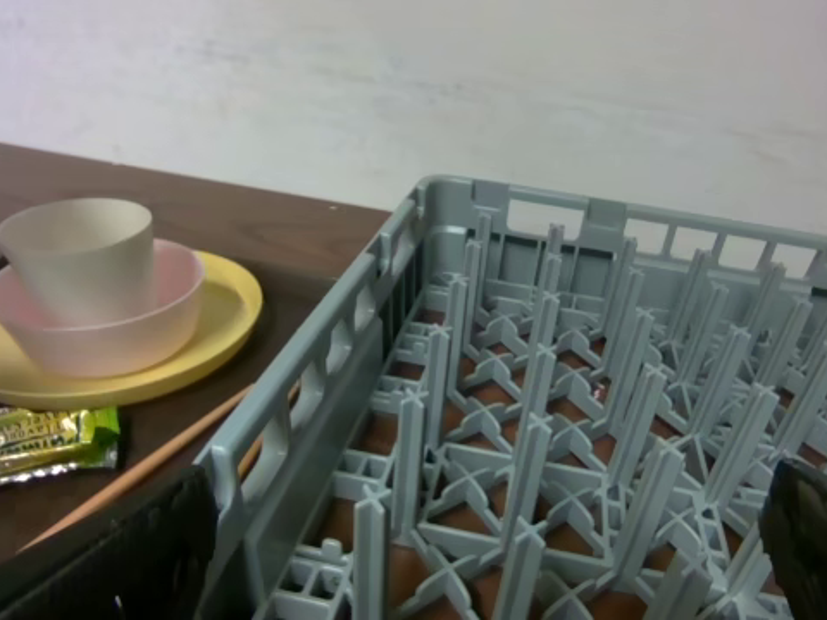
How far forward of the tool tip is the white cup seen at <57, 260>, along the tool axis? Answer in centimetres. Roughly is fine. approximately 20 centimetres
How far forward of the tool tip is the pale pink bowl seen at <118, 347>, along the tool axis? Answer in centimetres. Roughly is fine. approximately 21 centimetres
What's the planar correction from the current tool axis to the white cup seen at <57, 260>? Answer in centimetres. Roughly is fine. left by 22 centimetres, then down by 3 centimetres
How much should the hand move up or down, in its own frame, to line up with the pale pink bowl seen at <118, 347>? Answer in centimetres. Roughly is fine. down by 8 centimetres
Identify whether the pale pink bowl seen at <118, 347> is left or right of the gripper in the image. left
